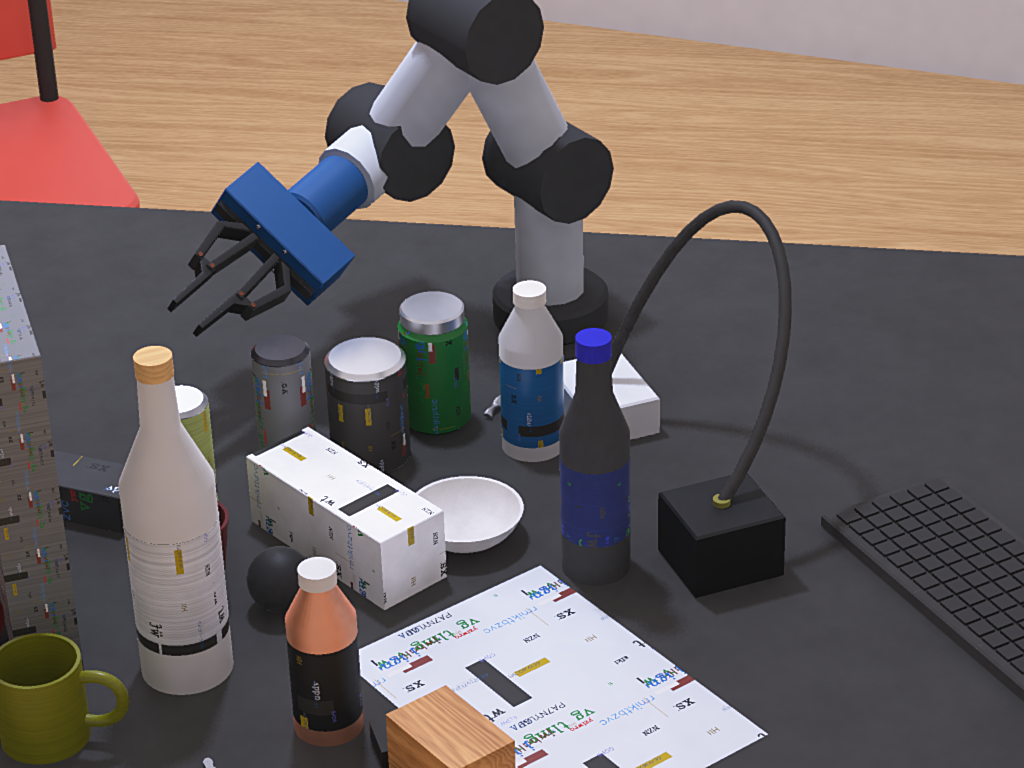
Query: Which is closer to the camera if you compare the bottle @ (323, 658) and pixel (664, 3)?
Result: The bottle @ (323, 658)
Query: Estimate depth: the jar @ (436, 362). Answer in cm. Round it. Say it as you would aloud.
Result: Two hundred forty-five centimetres
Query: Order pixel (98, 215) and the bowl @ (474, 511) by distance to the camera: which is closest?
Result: The bowl @ (474, 511)
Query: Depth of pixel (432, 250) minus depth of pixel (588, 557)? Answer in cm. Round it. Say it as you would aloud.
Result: Fifty-four centimetres
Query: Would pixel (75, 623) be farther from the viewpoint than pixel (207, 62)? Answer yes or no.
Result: No
